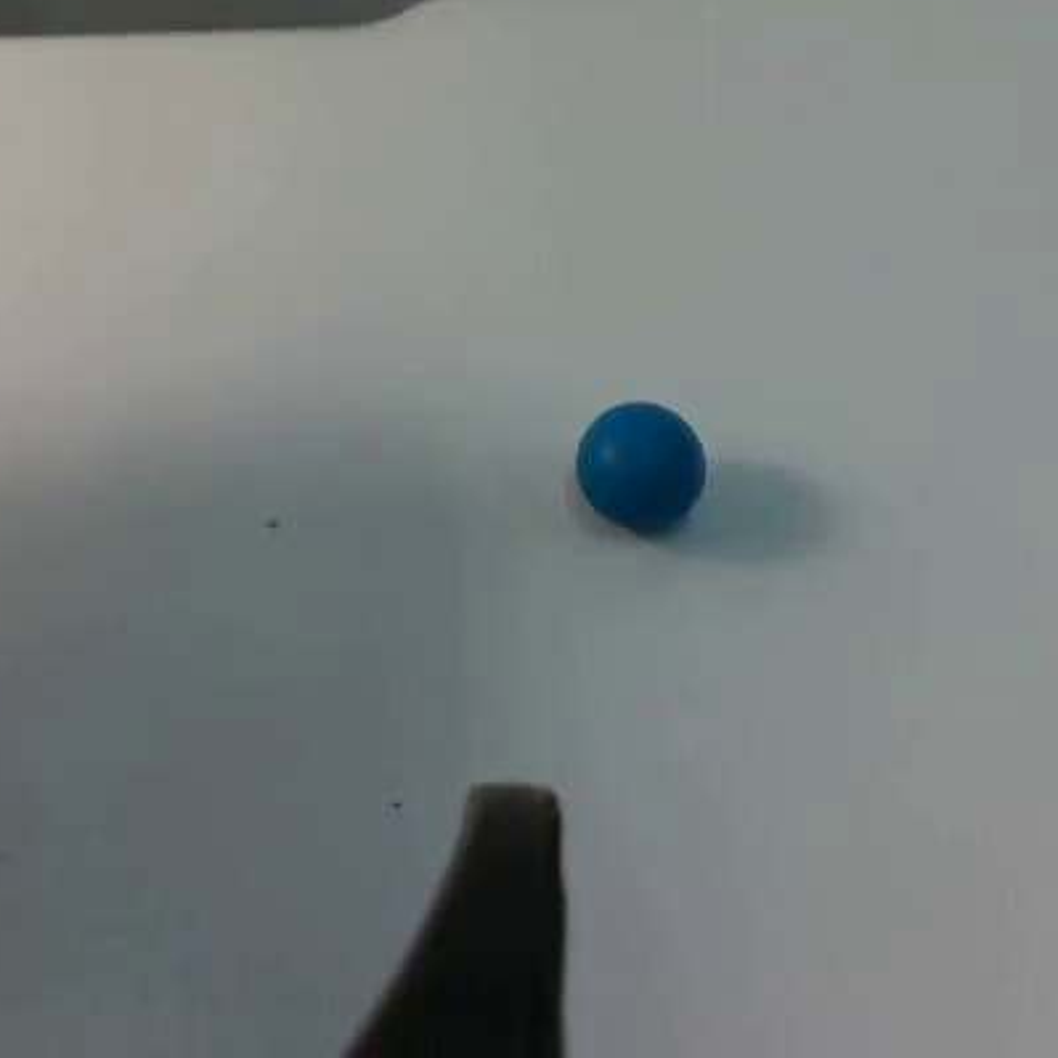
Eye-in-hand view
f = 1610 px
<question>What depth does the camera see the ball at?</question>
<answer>0.533 metres</answer>
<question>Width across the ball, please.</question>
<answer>0.043 metres</answer>
